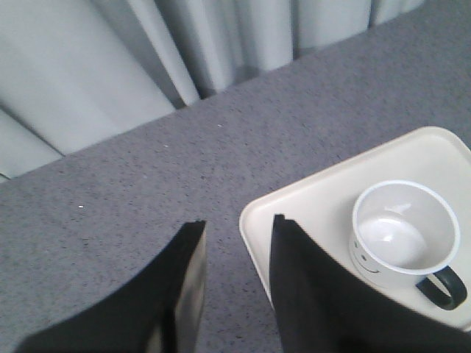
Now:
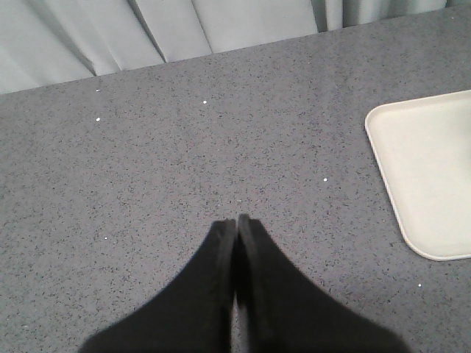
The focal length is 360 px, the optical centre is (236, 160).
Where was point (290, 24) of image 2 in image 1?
[141, 111]
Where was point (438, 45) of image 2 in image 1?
[295, 110]
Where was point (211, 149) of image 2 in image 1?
[80, 295]
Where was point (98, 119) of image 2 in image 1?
out of view
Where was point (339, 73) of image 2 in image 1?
[205, 162]
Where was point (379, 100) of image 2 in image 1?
[249, 190]
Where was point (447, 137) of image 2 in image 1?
[320, 225]
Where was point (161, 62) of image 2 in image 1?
[1, 181]
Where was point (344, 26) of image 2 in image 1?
[201, 97]
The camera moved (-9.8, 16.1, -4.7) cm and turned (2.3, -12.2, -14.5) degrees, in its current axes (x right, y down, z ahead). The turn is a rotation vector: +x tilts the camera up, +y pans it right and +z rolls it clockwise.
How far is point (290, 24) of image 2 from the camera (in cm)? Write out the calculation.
Match in image 1: (141, 111)
Lens distortion: small
Corrected for the turn = (141, 111) rotated by (-2.3, 12.2, 14.5) degrees = (232, 115)
Parallax in y = 115 - 24 = 91 px
Pixels from centre = 115 - 160 = -45 px
Depth = (focal length * move down - pixels from centre * move ahead) / parallax = (360 * 16.1 - (-45) * (-4.7)) / 91 = (5796 - 211.5) / 91 = 5584.5 / 91 = 61.4 cm
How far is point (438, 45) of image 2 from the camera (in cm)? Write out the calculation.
Match in image 1: (295, 110)
Lens distortion: small
Corrected for the turn = (295, 110) rotated by (-2.3, 12.2, 14.5) degrees = (386, 149)
Parallax in y = 149 - 45 = 104 px
Pixels from centre = 149 - 160 = -11 px
Depth = (focal length * move down - pixels from centre * move ahead) / parallax = (360 * 16.1 - (-11) * (-4.7)) / 104 = (5796 - 51.7) / 104 = 5744.3 / 104 = 55.2 cm
